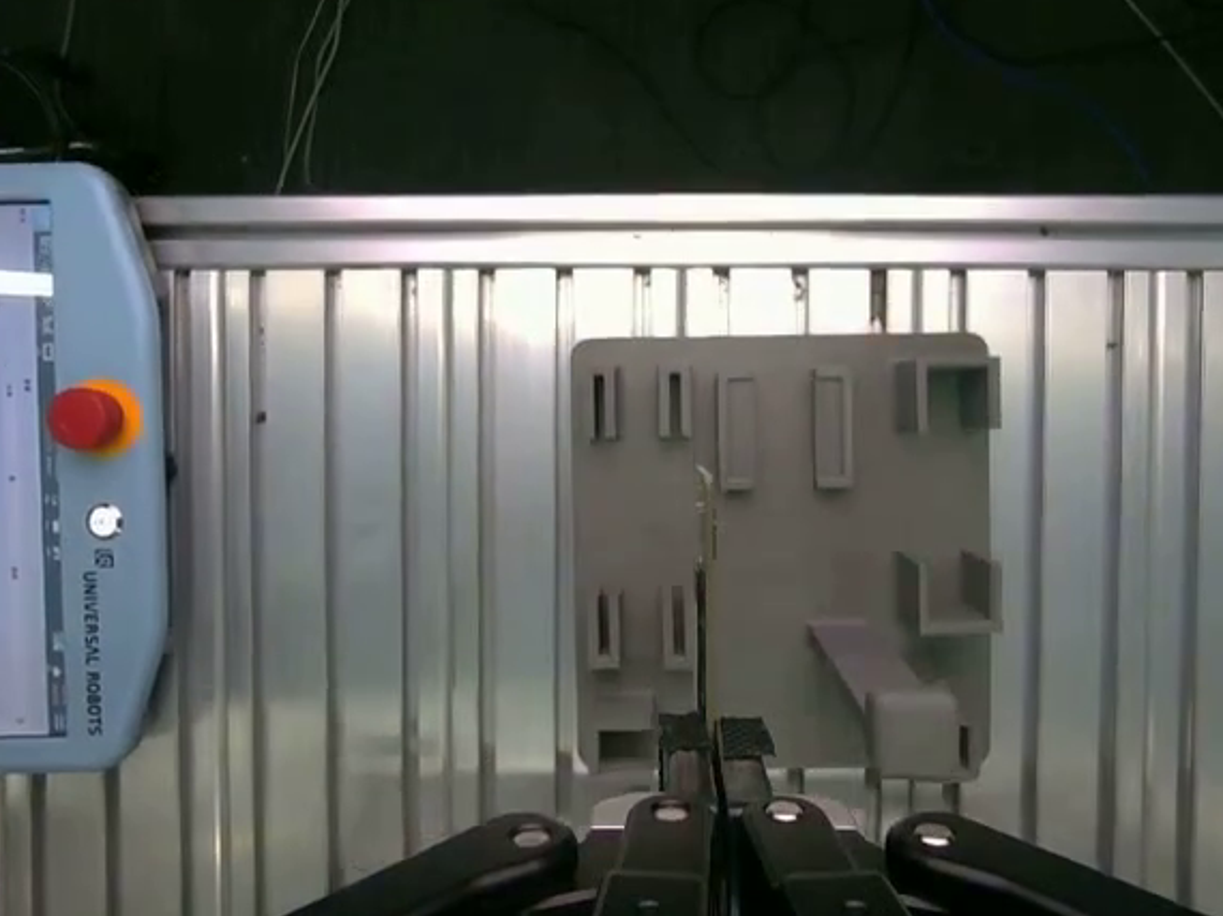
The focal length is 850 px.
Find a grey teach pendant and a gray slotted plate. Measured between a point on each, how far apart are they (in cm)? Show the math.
Grey teach pendant: pixel (61, 460), depth ~ 40.6 cm
Gray slotted plate: pixel (799, 545), depth ~ 42.4 cm
Gap in the image plane ~ 36.1 cm
Depth gap = 42.4 - 40.6 = 1.8 cm
Total distance = sqrt(gap in the image plane**2 + depth gap**2) = sqrt(36.1**2 + 1.8**2) = 36.1 cm
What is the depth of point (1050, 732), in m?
0.429
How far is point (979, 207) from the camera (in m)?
0.426
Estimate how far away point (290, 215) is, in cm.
43.3
